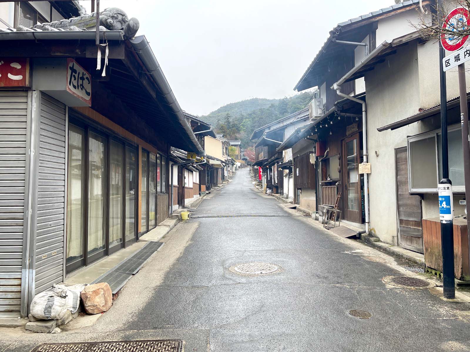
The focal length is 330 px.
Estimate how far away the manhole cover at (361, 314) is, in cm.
450.8
